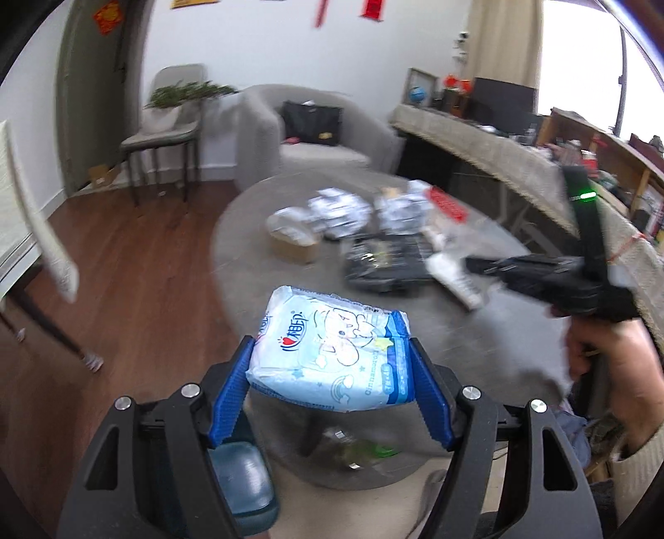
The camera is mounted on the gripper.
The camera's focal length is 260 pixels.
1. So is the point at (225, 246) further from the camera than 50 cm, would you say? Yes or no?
no
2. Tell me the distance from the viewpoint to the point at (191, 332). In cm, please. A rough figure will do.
70 cm
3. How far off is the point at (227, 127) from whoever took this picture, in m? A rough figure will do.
1.35 m
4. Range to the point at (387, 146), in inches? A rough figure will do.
45 in
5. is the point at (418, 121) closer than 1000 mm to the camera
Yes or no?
no
